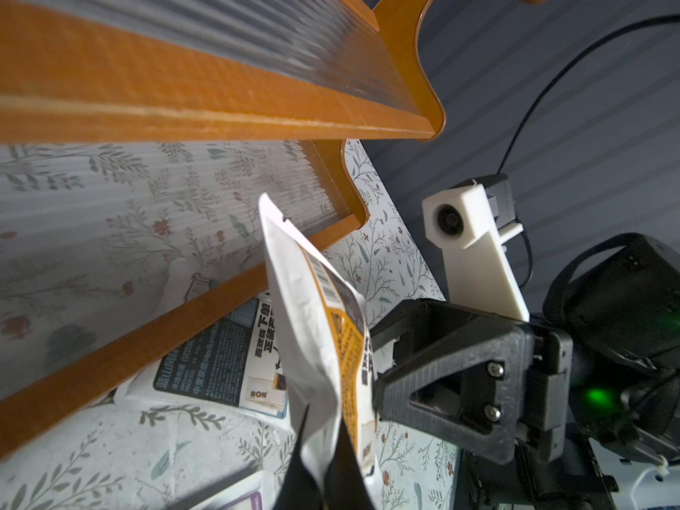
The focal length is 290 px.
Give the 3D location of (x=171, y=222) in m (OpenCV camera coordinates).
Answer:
(-0.131, -0.024, 0.212)

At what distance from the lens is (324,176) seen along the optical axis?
400mm

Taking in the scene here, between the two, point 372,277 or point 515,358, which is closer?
point 515,358

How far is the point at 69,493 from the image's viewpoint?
12.6 centimetres

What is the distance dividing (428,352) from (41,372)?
19.1 centimetres

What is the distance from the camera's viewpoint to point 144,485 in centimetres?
14.7

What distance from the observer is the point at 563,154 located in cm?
52.6

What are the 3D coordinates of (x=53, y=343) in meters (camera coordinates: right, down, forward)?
(-0.149, 0.043, 0.139)

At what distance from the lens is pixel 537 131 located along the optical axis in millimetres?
532

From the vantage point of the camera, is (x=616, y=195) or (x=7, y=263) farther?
(x=616, y=195)

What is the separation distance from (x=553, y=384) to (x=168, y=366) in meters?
0.214

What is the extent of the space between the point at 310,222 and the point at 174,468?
24.8cm

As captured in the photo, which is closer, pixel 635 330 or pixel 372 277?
pixel 635 330

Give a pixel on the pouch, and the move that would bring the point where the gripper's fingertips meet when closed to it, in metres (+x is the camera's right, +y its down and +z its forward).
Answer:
(321, 335), offset (0.001, -0.030, -0.017)

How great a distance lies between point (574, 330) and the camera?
0.650 feet

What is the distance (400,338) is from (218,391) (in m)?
0.127

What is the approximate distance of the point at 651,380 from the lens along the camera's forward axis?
179 mm

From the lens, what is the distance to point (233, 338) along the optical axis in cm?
20.8
